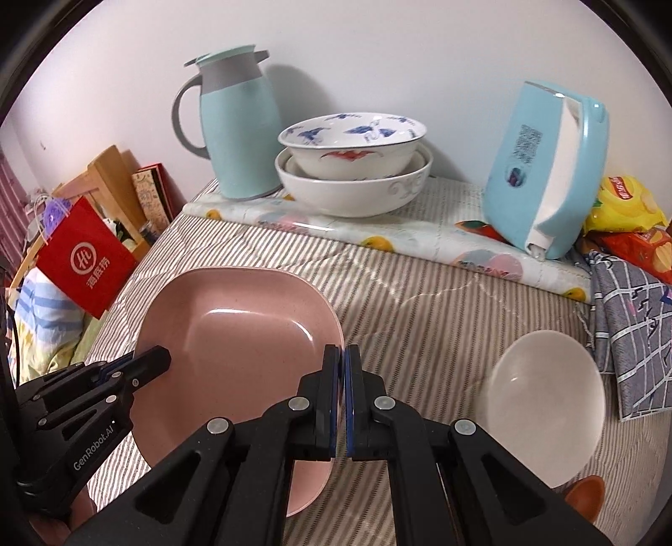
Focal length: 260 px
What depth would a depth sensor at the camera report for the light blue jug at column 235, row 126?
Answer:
0.28 m
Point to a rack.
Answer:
No rack in view, so I can't say.
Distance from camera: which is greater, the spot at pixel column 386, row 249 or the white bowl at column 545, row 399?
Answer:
the spot at pixel column 386, row 249
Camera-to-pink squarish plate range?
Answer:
0.16 m
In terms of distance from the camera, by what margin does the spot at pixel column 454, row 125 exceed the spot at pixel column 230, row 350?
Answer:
0.14 m
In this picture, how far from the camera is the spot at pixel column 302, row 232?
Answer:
0.30 m
